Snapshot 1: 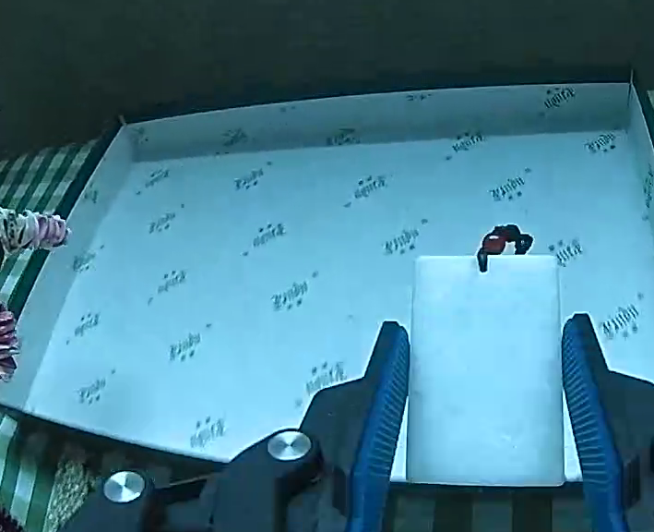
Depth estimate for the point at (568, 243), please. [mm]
246

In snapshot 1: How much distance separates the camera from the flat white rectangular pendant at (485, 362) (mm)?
120

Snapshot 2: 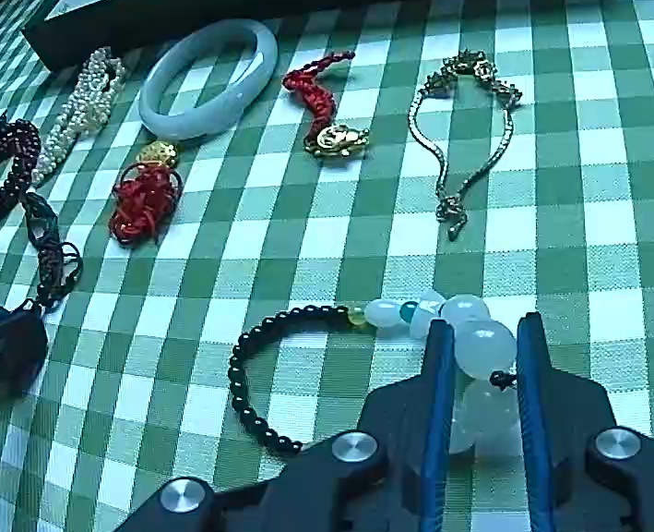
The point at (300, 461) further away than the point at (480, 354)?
no

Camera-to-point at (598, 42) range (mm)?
182

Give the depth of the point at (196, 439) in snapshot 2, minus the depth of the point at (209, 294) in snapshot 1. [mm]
-136

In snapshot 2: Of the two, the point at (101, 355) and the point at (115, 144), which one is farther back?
point at (115, 144)

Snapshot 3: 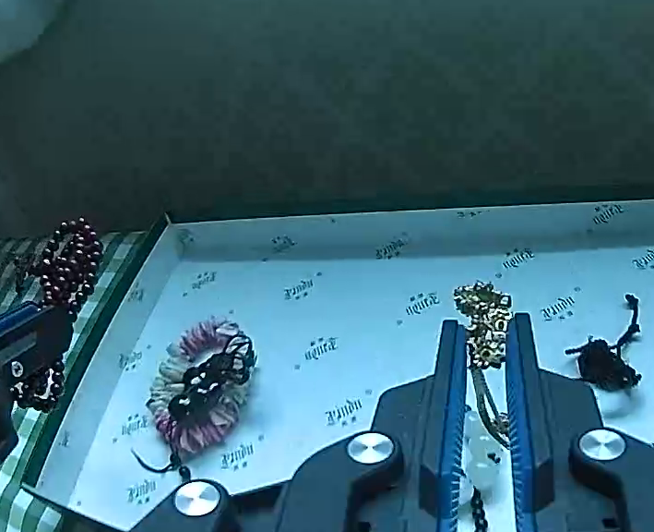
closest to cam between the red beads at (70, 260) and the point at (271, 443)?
red beads at (70, 260)

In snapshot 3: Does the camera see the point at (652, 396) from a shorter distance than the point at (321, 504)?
no

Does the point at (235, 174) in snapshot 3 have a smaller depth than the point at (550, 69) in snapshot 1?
no

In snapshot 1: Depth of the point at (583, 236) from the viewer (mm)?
246

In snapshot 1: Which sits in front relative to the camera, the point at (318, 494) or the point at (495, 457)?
point at (318, 494)

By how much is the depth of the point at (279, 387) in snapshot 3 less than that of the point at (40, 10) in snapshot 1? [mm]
111

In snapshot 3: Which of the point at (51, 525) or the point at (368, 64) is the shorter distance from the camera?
point at (51, 525)

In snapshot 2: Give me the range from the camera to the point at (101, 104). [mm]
262

